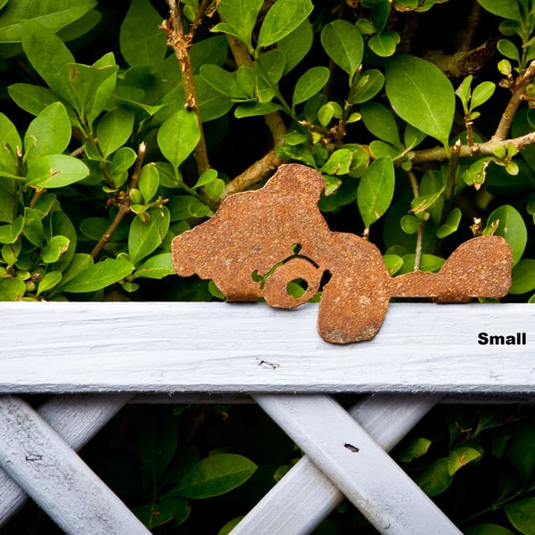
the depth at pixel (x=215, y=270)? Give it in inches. Around 21.7 inches.
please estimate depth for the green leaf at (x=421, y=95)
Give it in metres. Somewhere near 0.601 metres.
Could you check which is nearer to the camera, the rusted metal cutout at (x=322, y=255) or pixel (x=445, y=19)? The rusted metal cutout at (x=322, y=255).
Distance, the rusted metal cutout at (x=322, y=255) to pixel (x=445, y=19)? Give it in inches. ~8.7 inches
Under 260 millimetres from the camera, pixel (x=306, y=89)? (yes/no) No
